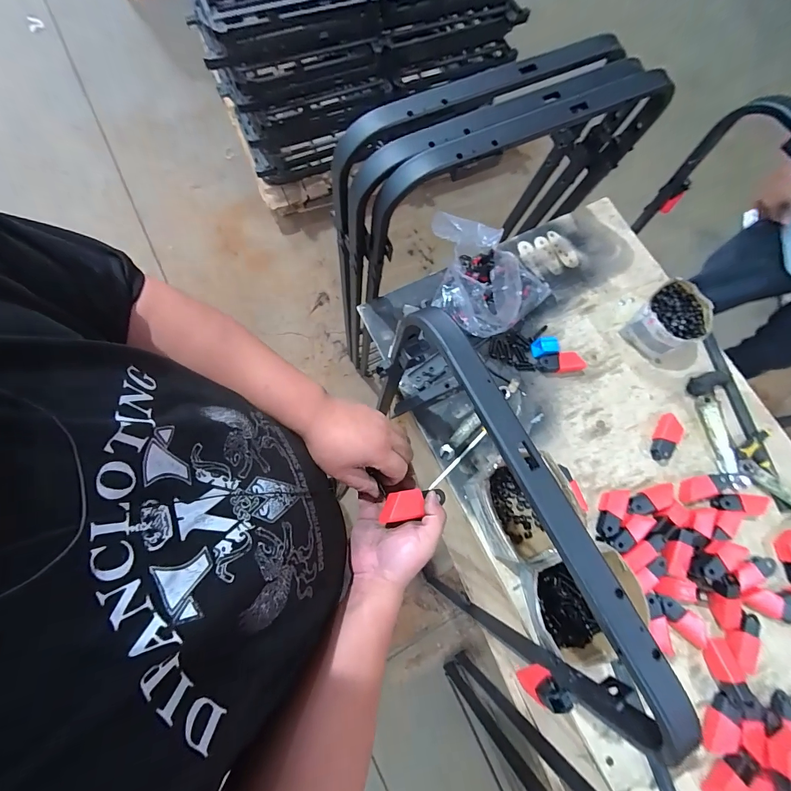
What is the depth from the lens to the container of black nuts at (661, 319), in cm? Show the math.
Edge pixels: (641, 354), (701, 294)
Actual size across the view ~ 16.4 cm
Apparent size = sqrt((701 - 641)**2 + (354 - 294)**2) = 85 px
Focal length ~ 360 px
Depth = focal length * actual size / apparent size = 360 * 16.4 / 85 = 69.5 cm
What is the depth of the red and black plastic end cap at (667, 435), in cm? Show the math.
Edge pixels: (675, 416), (656, 462)
Actual size across the view ~ 9.2 cm
Apparent size = sqrt((675 - 656)**2 + (462 - 416)**2) = 50 px
Depth = focal length * actual size / apparent size = 360 * 9.2 / 50 = 66.2 cm
